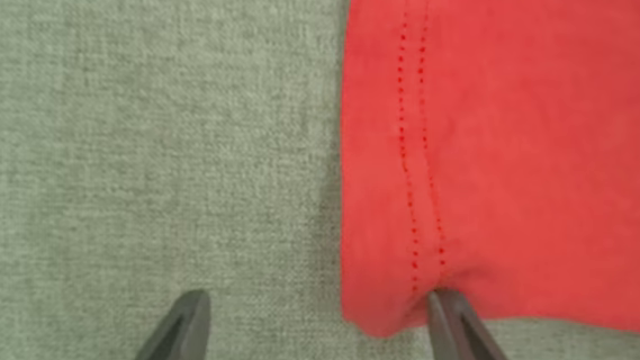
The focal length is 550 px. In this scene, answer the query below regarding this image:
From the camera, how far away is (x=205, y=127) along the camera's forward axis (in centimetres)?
11.2

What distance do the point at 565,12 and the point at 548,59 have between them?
12mm

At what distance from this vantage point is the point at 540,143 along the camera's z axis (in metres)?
0.121

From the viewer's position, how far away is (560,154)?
12.2 centimetres

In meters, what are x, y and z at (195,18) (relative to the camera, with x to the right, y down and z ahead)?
(-0.026, -0.033, 0.116)

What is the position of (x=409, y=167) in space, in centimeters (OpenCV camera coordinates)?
(1.8, -0.2, 11.1)

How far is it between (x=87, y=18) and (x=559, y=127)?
0.335ft

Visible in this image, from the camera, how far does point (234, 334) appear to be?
4.22 inches

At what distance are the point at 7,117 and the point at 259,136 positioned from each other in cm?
4.9

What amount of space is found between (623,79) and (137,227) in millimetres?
112

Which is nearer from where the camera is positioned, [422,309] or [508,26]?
[422,309]

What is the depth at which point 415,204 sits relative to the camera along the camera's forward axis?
4.24 inches

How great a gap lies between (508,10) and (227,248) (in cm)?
8.1

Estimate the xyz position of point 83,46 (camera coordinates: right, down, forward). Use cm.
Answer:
(-4.7, -2.6, 11.2)

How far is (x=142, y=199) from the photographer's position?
108 millimetres

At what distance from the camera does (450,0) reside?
0.406 ft

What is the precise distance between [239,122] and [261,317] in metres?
0.040

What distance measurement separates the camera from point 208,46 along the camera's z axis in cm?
11.5

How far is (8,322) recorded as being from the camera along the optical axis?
10.1cm
